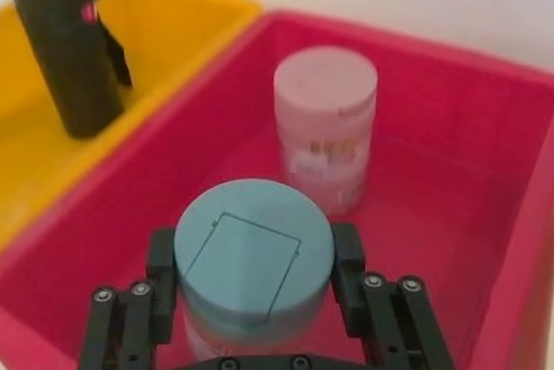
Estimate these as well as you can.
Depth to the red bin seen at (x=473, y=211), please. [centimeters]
28.8cm.
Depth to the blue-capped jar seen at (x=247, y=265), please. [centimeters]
15.3cm.
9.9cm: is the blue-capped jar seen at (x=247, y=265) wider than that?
No.
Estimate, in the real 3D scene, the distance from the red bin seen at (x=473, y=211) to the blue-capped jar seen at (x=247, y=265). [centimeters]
18.6cm.
